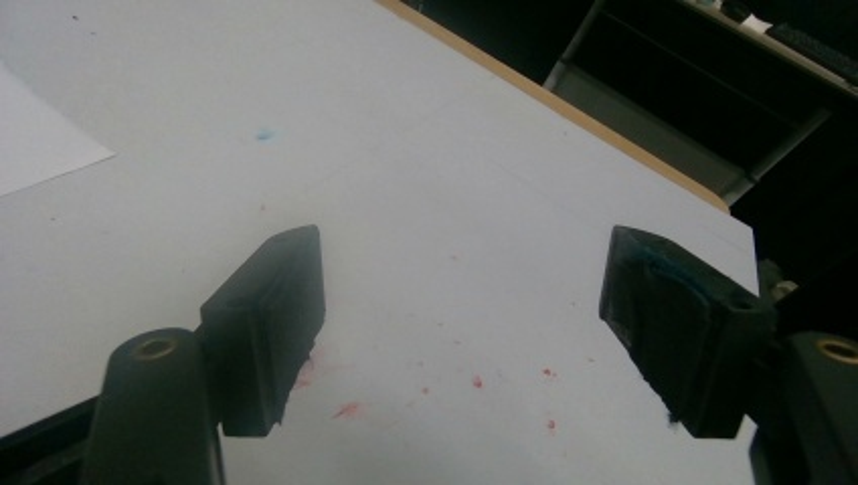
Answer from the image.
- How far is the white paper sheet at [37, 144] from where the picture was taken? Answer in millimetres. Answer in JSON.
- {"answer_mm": 194}
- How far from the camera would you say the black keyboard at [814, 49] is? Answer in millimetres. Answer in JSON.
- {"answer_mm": 1141}
